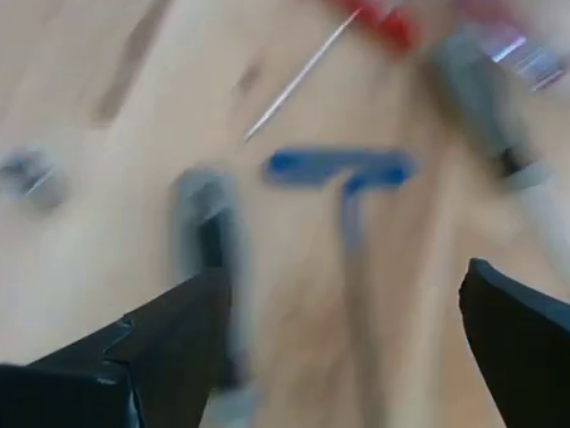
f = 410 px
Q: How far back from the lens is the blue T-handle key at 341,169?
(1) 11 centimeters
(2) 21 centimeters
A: (2)
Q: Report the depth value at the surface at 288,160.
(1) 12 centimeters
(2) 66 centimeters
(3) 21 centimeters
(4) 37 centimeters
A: (3)
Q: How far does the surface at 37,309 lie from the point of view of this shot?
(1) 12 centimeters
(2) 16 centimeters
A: (2)
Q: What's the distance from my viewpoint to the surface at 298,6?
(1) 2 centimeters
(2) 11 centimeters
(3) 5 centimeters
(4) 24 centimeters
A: (4)
